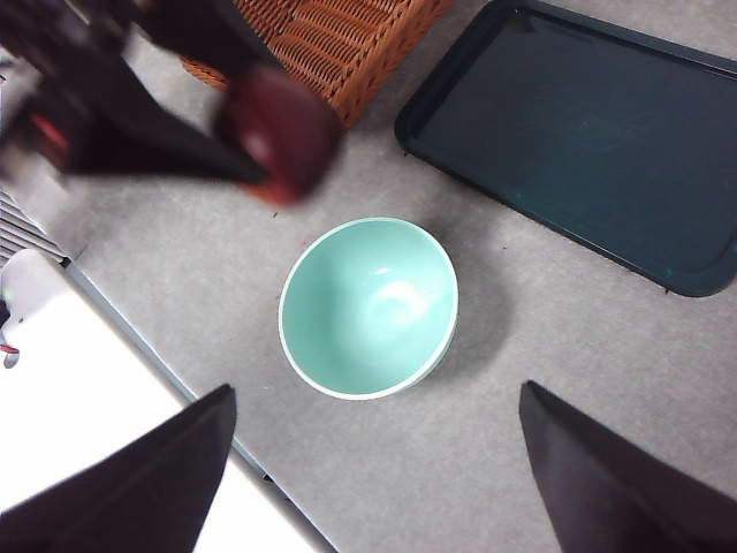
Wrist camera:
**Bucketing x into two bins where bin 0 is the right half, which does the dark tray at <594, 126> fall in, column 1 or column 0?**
Column 0

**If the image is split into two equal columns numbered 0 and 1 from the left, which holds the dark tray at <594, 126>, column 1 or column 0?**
Column 1

